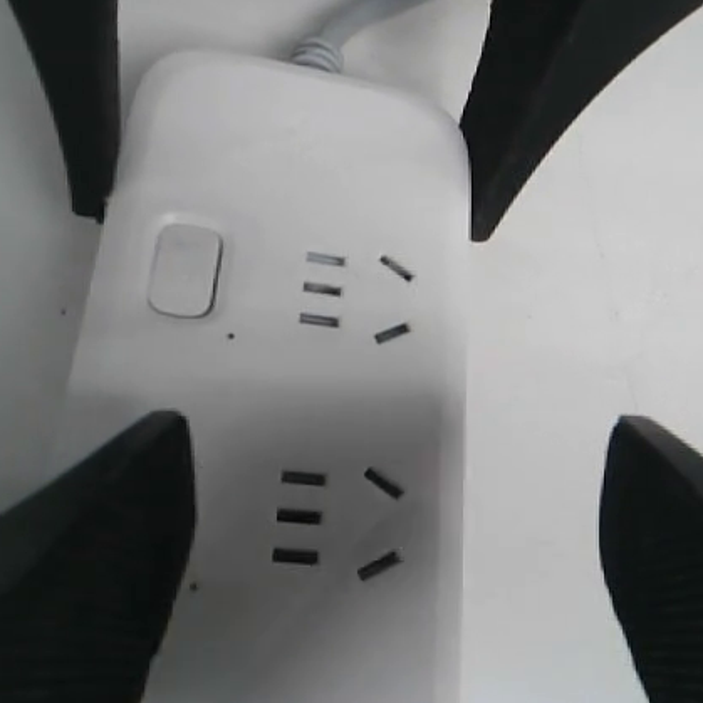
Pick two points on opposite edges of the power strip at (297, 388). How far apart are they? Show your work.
Real span ≈ 6.9 cm
Edges: (69, 384), (463, 392)
Span in pixels = √((463 - 69)² + (392 - 384)²) = 394 px
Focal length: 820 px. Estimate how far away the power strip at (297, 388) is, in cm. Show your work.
Depth = focal length × real span / span in pixels = 820 × 6.9 / 394 = 14.4 cm
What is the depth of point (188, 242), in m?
0.150
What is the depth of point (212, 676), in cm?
12.6
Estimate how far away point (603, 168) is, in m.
0.216
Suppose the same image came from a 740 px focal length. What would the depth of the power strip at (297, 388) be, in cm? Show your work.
Depth = focal length × real span / span in pixels = 740 × 6.9 / 394 = 13.0 cm
